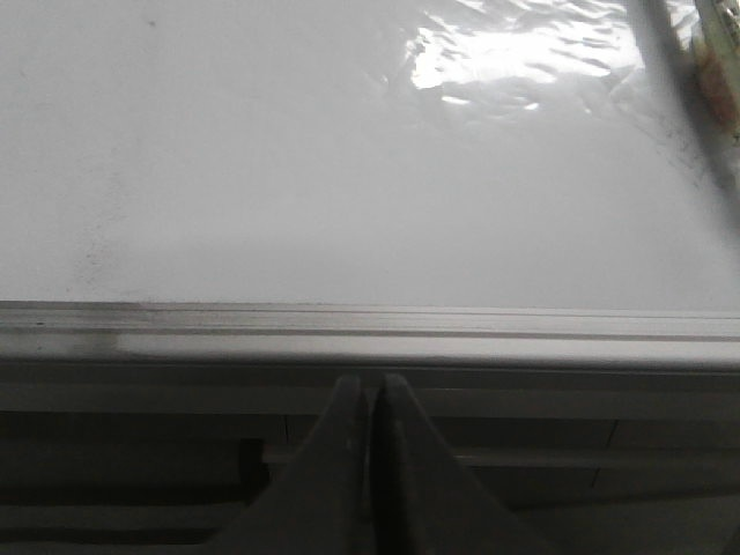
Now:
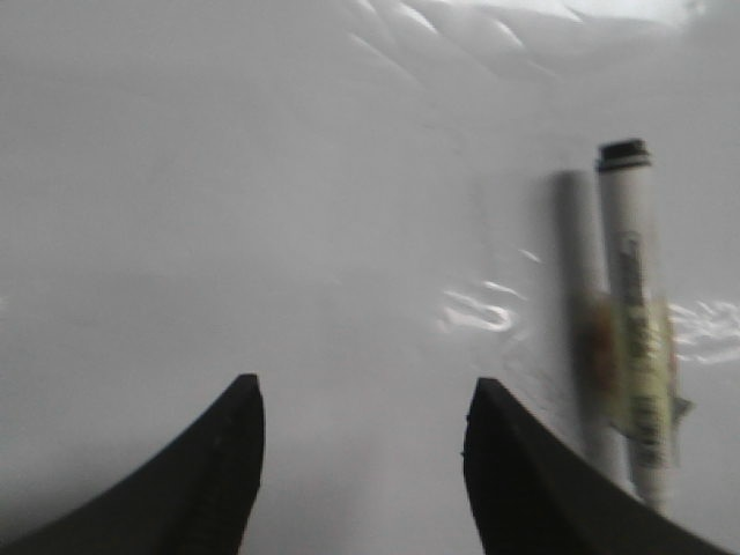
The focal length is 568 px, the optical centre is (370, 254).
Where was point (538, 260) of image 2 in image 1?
[626, 13]
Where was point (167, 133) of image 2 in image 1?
out of view
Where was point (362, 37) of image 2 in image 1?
out of view
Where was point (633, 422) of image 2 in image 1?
out of view
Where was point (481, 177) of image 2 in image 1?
out of view
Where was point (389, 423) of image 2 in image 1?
[514, 168]
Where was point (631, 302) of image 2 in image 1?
[721, 13]
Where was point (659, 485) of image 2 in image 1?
out of view
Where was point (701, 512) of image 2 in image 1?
out of view
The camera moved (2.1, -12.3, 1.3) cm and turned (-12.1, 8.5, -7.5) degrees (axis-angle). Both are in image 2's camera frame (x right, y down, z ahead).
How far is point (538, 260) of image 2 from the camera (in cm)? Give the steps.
Match in image 1: (626, 13)
Lens distortion: small
Without the rotation = (626, 13) rotated by (12.1, -8.5, 7.5) degrees = (591, -90)
Disparity in y = -90 - 260 = -350 px
Pixels from centre = -90 - 254 = -344 px
Depth = (focal length * move down - pixels from centre * move ahead) / disparity = (568 * (-12.3) - (-344) * 1.3) / (-350) = (-6986.4 - (-447.2)) / (-350) = -6539.2 / (-350) = 18.7 cm
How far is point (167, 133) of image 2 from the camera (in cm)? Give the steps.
Match in image 1: out of view, so can't triangulate
Estimated depth: about 16.7 cm
